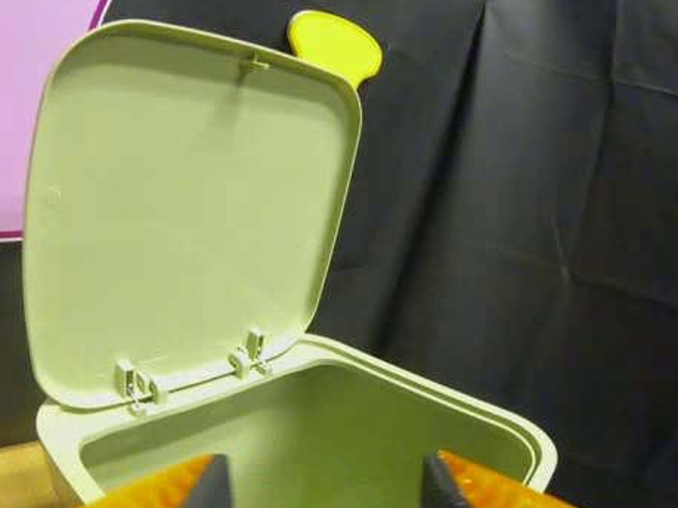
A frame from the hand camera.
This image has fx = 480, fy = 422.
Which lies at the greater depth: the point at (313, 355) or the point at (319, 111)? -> point at (313, 355)
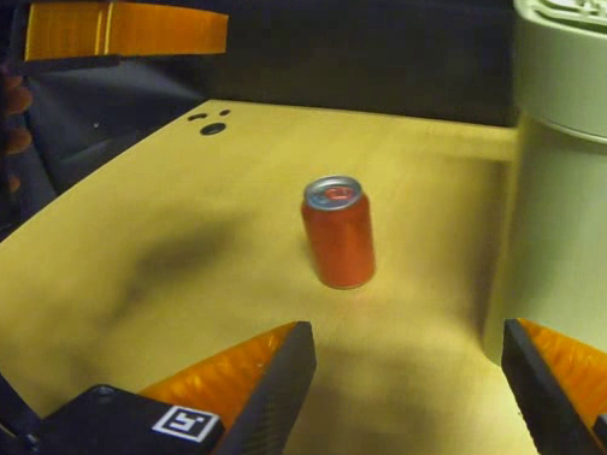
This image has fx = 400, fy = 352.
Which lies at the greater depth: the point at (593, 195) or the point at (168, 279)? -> point at (168, 279)
